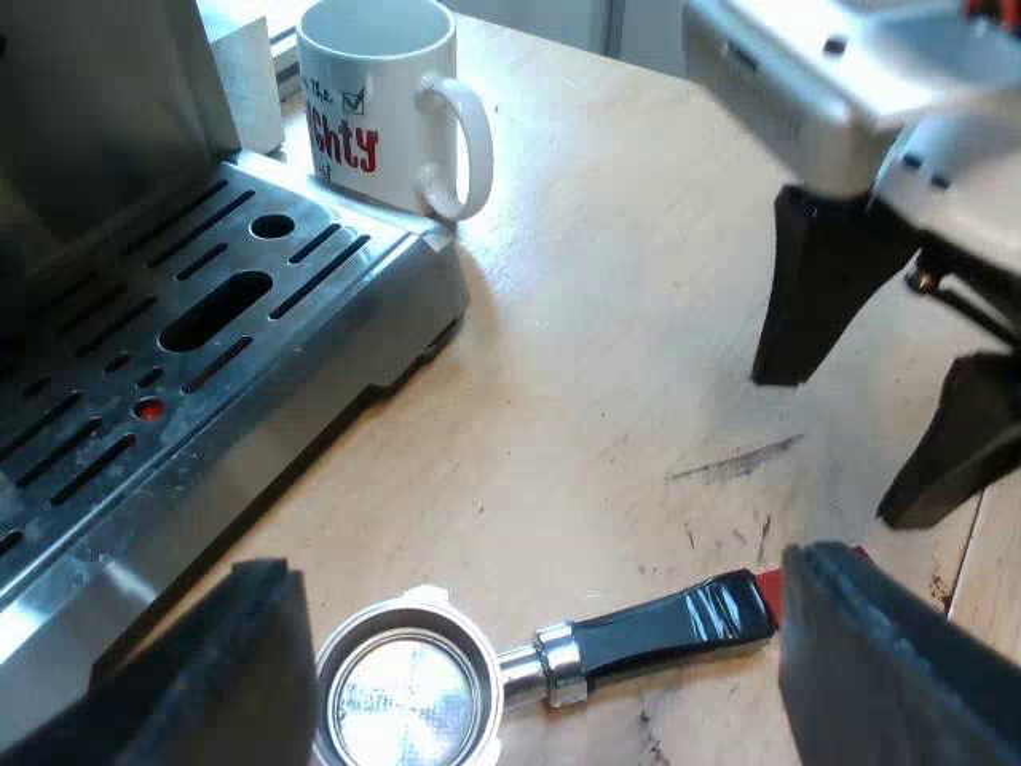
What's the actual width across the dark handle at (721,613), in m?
Maybe 0.021 metres.
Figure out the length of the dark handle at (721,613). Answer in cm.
6.6 centimetres.
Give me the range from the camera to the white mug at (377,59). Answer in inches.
That's 18.3 inches.
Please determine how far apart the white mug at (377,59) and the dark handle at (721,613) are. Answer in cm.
30.4 centimetres
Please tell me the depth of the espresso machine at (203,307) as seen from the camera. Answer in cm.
I'd estimate 39.0 centimetres.
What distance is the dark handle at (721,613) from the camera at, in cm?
It's roughly 33.6 centimetres from the lens.
